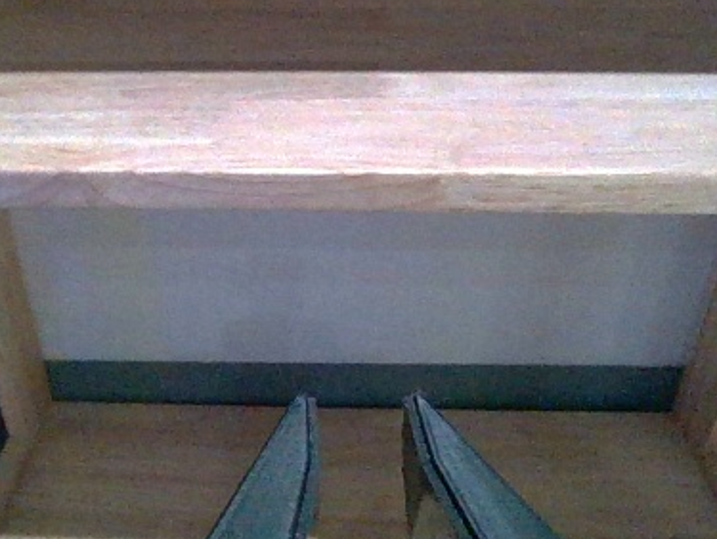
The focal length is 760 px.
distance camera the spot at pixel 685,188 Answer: 28.9 centimetres
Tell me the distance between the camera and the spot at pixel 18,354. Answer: 67.4 centimetres
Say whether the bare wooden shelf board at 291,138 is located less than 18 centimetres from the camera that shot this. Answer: nope
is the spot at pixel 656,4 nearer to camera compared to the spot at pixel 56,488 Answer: yep
